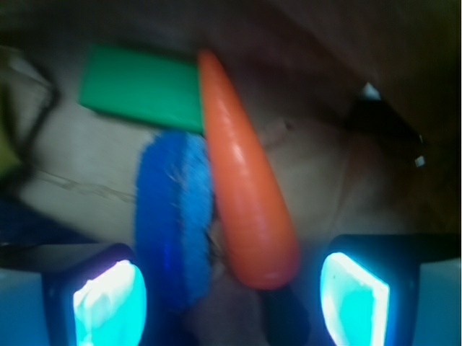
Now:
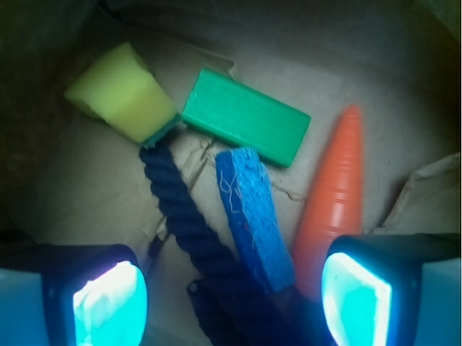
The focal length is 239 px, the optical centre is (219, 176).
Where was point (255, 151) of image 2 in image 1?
moved
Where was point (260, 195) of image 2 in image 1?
moved
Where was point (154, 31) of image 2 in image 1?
out of view
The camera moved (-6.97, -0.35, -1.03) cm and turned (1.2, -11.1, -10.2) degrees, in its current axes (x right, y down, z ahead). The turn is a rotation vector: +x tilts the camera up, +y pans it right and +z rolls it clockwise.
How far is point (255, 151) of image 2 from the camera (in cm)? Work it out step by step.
Match in image 1: it moved, so can't triangulate
Depth by eye: about 12.1 cm
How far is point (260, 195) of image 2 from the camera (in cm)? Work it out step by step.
Match in image 1: it moved, so can't triangulate
Depth by eye: about 11.2 cm
